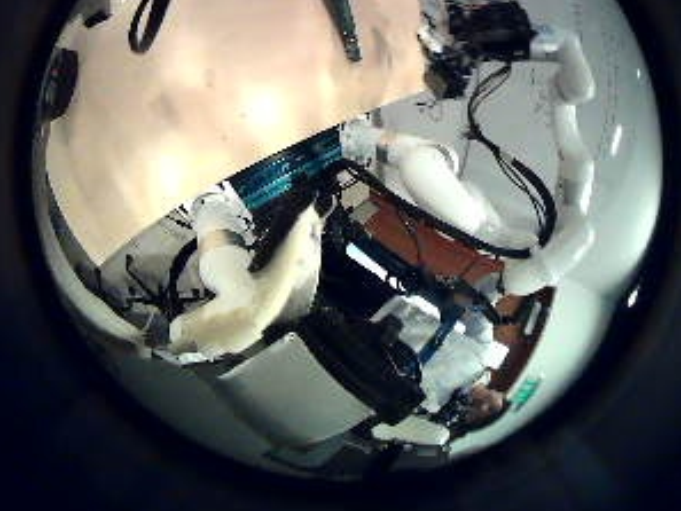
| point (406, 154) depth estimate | 283 mm. |
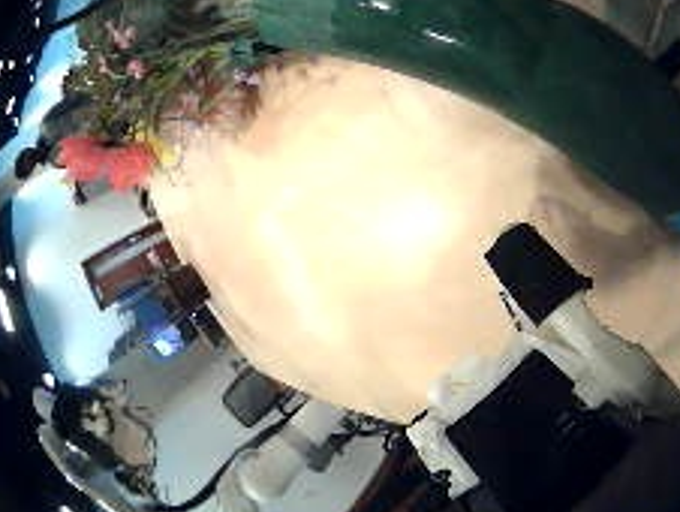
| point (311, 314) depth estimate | 240 mm. |
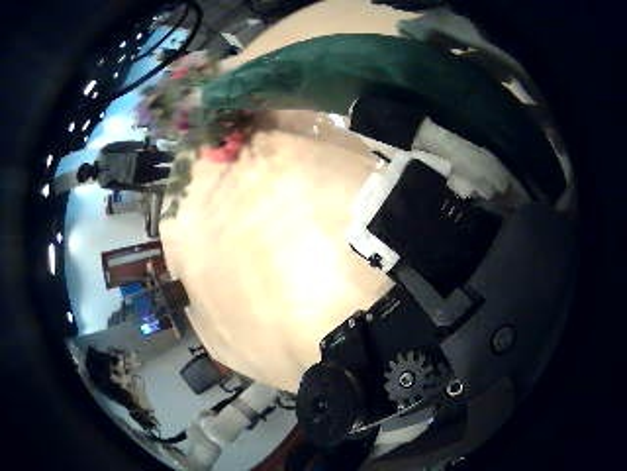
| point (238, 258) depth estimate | 220 mm. |
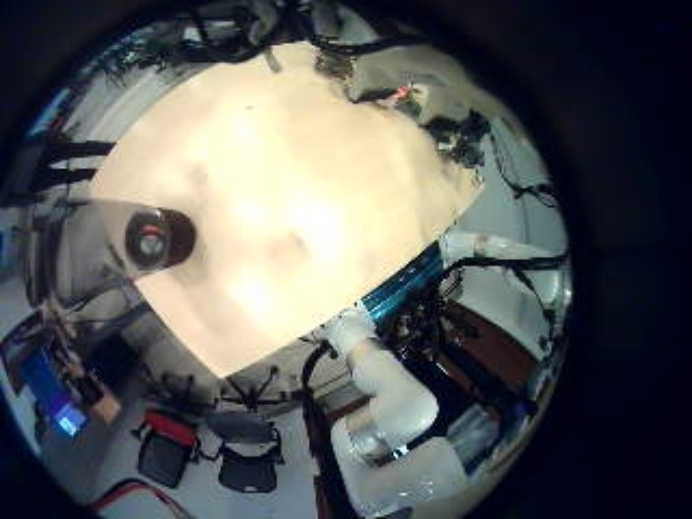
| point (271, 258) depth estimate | 324 mm. |
